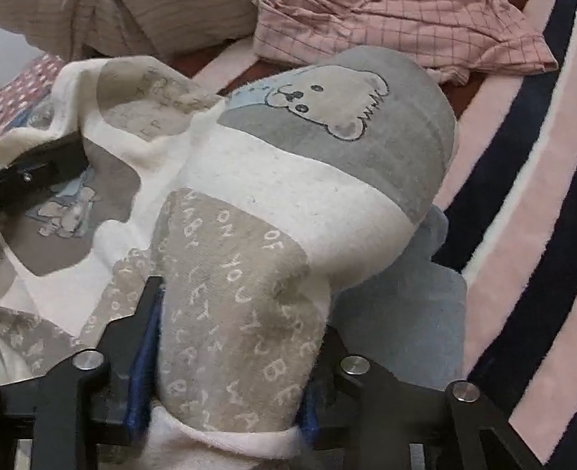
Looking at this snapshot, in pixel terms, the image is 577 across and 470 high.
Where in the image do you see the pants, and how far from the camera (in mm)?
(276, 219), 92 mm

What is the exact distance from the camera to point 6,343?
5.42 inches

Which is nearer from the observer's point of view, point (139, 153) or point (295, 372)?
point (295, 372)

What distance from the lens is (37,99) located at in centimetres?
57.2

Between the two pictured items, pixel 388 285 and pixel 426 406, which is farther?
pixel 388 285

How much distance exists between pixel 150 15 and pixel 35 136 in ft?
0.954

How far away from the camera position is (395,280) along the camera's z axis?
0.161 meters

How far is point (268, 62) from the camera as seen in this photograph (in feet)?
1.211

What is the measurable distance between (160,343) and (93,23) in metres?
0.461

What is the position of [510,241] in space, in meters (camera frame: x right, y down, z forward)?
(0.138, 0.007, 0.206)

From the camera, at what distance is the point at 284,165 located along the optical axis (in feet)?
0.334

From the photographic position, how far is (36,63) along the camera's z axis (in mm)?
683

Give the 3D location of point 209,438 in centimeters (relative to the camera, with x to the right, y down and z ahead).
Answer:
(-1.5, 4.4, 7.1)

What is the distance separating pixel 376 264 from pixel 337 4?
0.309 metres

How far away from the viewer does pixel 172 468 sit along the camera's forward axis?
0.073 m

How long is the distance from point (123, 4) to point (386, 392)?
0.480 m

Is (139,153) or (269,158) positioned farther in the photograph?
(139,153)

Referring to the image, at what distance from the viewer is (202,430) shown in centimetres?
7.3
